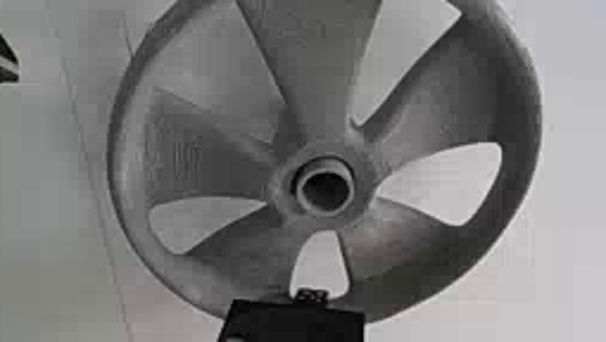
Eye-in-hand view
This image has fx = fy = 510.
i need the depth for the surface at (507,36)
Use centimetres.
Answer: about 30.0 cm
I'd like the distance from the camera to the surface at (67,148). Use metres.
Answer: about 0.426 m
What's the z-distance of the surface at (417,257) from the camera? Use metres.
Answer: about 0.415 m
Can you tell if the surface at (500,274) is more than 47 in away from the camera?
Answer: no
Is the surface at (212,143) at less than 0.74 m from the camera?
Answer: yes
